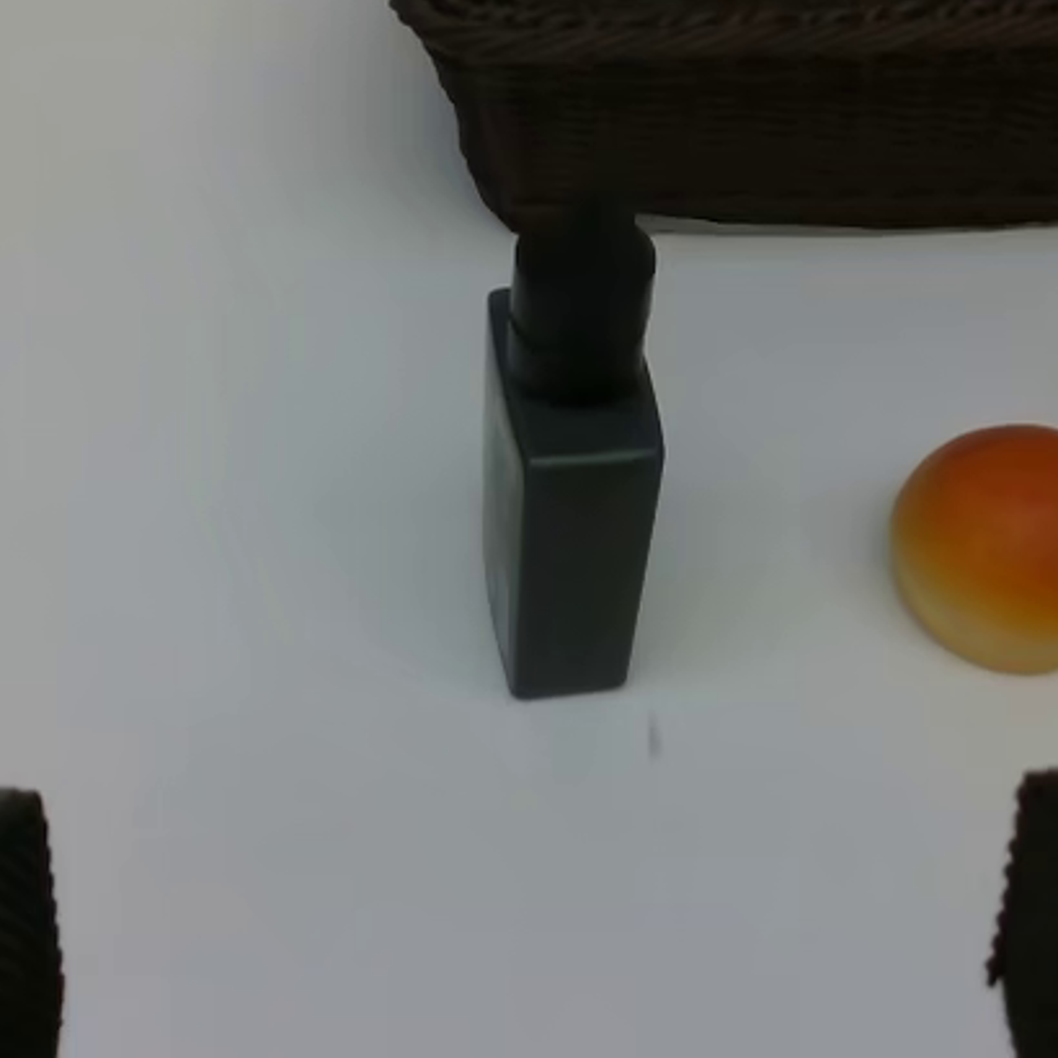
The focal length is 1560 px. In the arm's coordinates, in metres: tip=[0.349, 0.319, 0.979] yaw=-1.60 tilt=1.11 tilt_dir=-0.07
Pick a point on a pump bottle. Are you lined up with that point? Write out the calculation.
Pump bottle: at (574, 481)
Spot straight below the gripper: below the image
Offset right in the image ≈ 0.031 m
Offset up in the image ≈ 0.159 m
Image right, in the arm's axes = (cos(yaw), sin(yaw)) = (cos(-1.60), sin(-1.60)) = (-0.029, -1.000)
Image up, in the arm's axes = (-sin(yaw), cos(yaw)) = (1.000, -0.029)
Move = offset right · image right + offset up · image up = 0.031 · (-0.029, -1.000) + 0.159 · (1.000, -0.029) = (0.158, -0.036) m
New position = tip + move = (0.349, 0.319) + (0.158, -0.036) = (0.507, 0.283) m
Length of the move = √(0.158² + (-0.036)²) = 0.162 m
Lined up (within 0.02 m)? 0.162 ≥ 0.02, so no
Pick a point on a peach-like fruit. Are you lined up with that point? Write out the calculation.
Peach-like fruit: at (1023, 543)
Spot straight below the gripper: below the image
Offset right in the image ≈ 0.157 m
Offset up in the image ≈ 0.188 m
Image right, in the arm's axes = (cos(yaw), sin(yaw)) = (cos(-1.60), sin(-1.60)) = (-0.029, -1.000)
Image up, in the arm's axes = (-sin(yaw), cos(yaw)) = (1.000, -0.029)
Move = offset right · image right + offset up · image up = 0.157 · (-0.029, -1.000) + 0.188 · (1.000, -0.029) = (0.183, -0.162) m
New position = tip + move = (0.349, 0.319) + (0.183, -0.162) = (0.532, 0.157) m
Length of the move = √(0.183² + (-0.162)²) = 0.244 m
Lined up (within 0.02 m)? 0.244 ≥ 0.02, so no
